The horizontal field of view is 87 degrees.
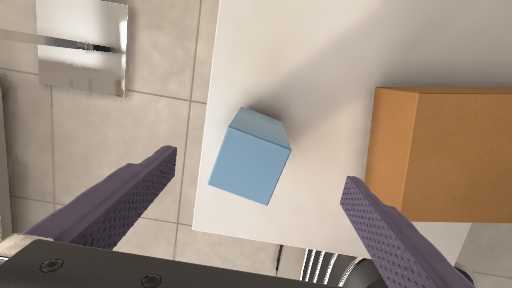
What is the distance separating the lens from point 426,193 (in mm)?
329

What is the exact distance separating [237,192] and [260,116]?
14.6cm

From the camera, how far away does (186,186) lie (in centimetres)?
127.2

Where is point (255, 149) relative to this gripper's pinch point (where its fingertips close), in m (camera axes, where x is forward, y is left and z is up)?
(0.073, 0.004, 0.019)

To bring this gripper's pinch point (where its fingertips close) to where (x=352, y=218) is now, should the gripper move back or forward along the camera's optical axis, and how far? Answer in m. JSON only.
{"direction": "back", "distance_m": 0.026}

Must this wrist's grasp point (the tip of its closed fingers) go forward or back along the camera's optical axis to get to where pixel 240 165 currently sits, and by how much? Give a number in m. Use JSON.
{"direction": "forward", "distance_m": 0.077}

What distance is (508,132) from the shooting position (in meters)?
0.308

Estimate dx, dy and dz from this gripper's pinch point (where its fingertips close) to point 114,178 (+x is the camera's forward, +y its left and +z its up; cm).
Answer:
(-7.1, 7.4, 0.7)

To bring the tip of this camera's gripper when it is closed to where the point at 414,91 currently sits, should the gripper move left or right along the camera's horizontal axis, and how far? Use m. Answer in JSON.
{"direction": "right", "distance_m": 0.181}

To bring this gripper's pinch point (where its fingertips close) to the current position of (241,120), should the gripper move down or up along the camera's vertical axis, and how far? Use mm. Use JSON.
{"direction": "up", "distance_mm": 52}

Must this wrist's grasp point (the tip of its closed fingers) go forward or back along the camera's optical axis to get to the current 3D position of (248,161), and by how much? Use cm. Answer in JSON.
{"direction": "forward", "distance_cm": 7.6}

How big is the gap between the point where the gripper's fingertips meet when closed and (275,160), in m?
0.077

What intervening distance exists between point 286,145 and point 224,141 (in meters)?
0.065

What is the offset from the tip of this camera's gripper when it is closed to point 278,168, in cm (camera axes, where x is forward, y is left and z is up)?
(7.7, -2.0, -0.1)

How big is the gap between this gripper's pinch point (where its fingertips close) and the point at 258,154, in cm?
7.5

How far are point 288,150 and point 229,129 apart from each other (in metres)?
0.064

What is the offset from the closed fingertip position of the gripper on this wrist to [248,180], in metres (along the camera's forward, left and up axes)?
(0.082, 0.011, -0.015)

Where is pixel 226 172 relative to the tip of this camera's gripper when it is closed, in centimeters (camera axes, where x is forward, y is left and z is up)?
(8.0, 3.4, -0.6)

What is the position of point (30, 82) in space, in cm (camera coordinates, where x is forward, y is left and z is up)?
(116.7, 96.9, 26.4)

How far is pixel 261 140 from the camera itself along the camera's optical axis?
0.908 ft
